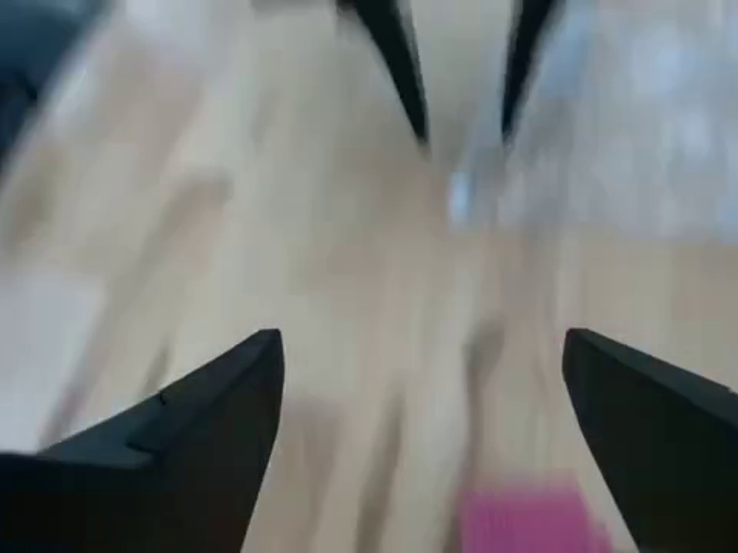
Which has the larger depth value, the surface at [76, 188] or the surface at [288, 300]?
The surface at [76, 188]
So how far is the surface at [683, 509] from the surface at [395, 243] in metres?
0.185 meters
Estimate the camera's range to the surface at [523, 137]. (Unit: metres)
0.264 meters
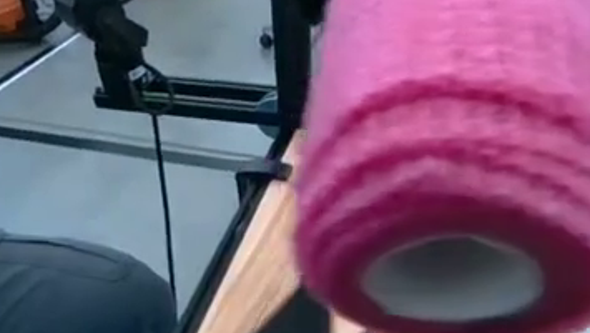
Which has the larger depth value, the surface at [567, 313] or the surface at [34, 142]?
The surface at [34, 142]
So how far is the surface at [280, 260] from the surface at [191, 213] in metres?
1.346 meters
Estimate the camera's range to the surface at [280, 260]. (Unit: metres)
0.496 meters
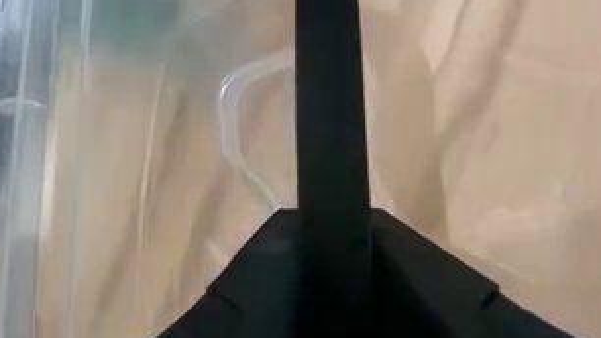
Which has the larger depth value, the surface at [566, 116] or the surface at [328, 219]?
The surface at [566, 116]
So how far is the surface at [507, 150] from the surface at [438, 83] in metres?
0.047 meters
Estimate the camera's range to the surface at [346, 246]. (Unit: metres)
0.086 meters
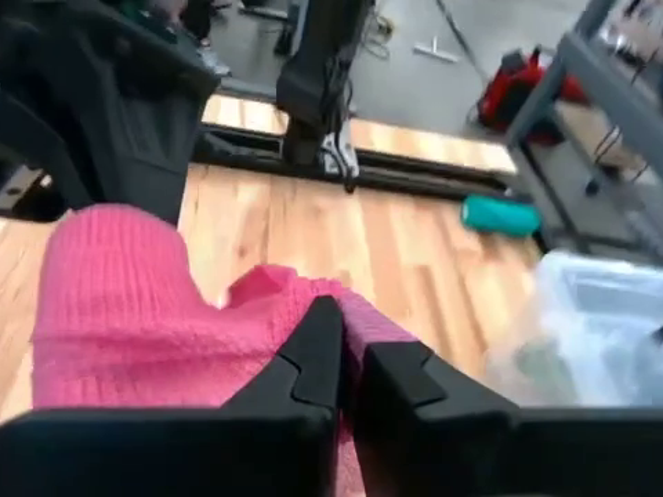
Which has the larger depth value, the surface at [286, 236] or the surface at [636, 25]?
The surface at [636, 25]
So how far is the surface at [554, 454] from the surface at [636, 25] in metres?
2.170 meters
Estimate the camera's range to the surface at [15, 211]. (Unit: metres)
0.195 meters
